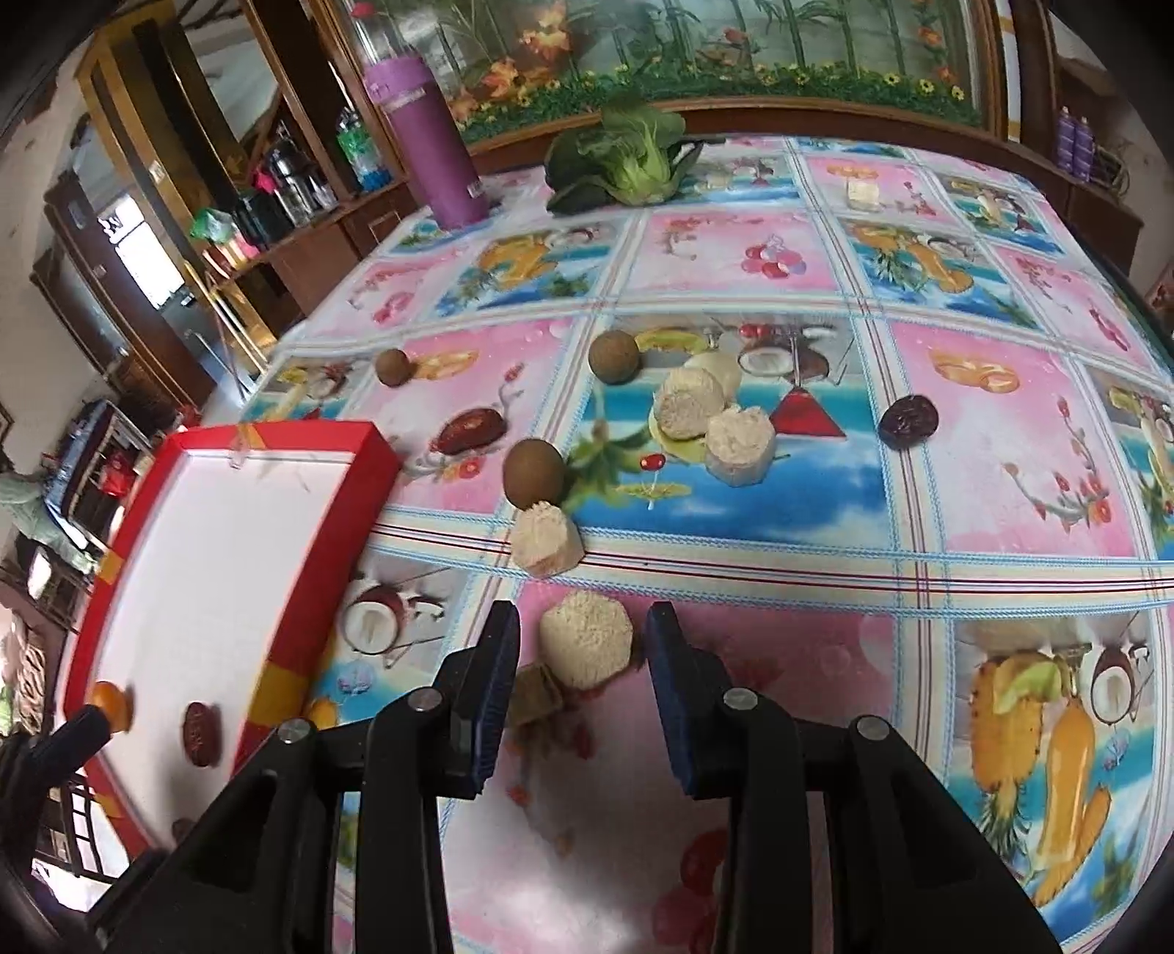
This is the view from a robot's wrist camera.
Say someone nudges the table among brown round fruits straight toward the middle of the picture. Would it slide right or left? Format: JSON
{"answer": "left"}
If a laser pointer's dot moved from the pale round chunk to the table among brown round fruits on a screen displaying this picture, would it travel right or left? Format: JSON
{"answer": "right"}
